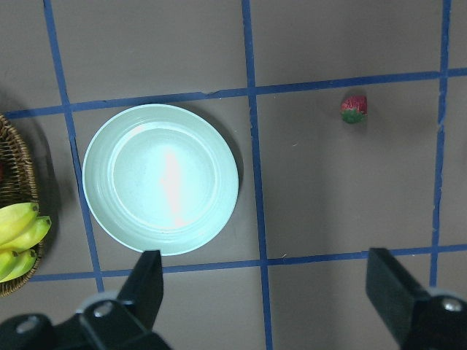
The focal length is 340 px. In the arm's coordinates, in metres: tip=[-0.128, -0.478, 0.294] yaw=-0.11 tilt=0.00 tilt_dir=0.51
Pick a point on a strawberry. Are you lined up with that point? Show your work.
Strawberry: pixel (354, 109)
Spot straight below the gripper: (252, 157)
Offset right in the picture ~ 0.122 m
Offset up in the picture ~ 0.061 m
Picture right, in the arm's axes = (cos(yaw), sin(yaw)) = (cos(-0.11), sin(-0.11)) = (0.994, -0.110)
Picture up, in the arm's axes = (-sin(yaw), cos(yaw)) = (0.110, 0.994)
Move = offset right * picture right + offset up * picture up = 0.122 * (0.994, -0.110) + 0.061 * (0.110, 0.994) = (0.128, 0.047) m
Target = tip + move = (-0.128, -0.478) + (0.128, 0.047) = (0.000, -0.431) m
Length of the move = sqrt(0.128**2 + 0.047**2) = 0.136 m
Lined up (within 0.02 m)? 0.136 >= 0.02, so no
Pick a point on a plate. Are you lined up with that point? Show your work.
Plate: pixel (161, 174)
Spot straight below the gripper: (252, 157)
Offset right in the picture ~ -0.120 m
Offset up in the picture ~ -0.020 m
Picture right, in the arm's axes = (cos(yaw), sin(yaw)) = (cos(-0.11), sin(-0.11)) = (0.994, -0.110)
Picture up, in the arm's axes = (-sin(yaw), cos(yaw)) = (0.110, 0.994)
Move = offset right * picture right + offset up * picture up = -0.120 * (0.994, -0.110) + (-0.020) * (0.110, 0.994) = (-0.121, -0.007) m
Target = tip + move = (-0.128, -0.478) + (-0.121, -0.007) = (-0.249, -0.485) m
Length of the move = sqrt((-0.121)**2 + (-0.007)**2) = 0.121 m
Lined up (within 0.02 m)? 0.121 >= 0.02, so no
